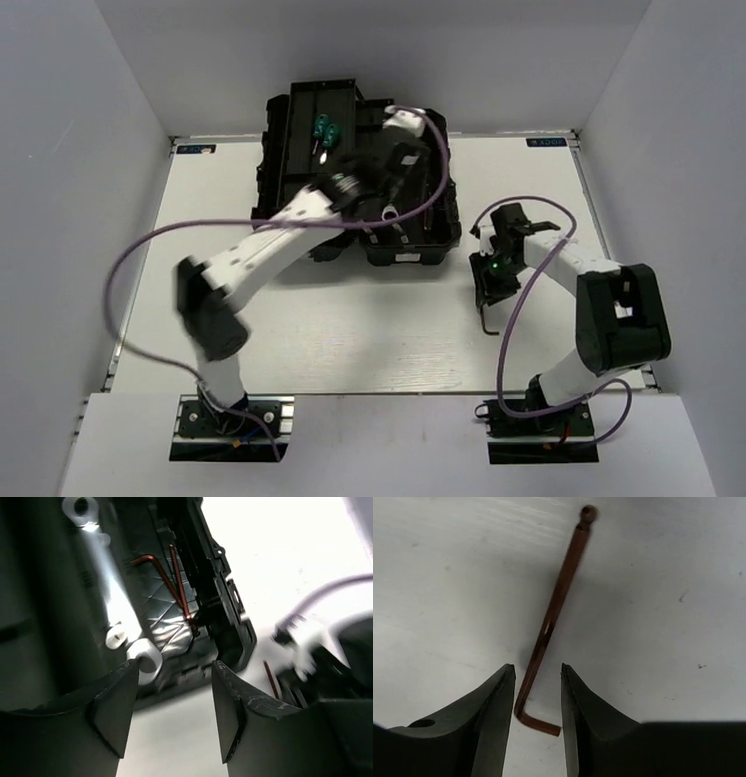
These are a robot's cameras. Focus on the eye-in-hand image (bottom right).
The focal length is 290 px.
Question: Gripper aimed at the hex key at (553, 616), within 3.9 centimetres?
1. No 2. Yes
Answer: 2

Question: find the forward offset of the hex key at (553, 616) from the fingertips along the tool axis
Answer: 1.4 centimetres.

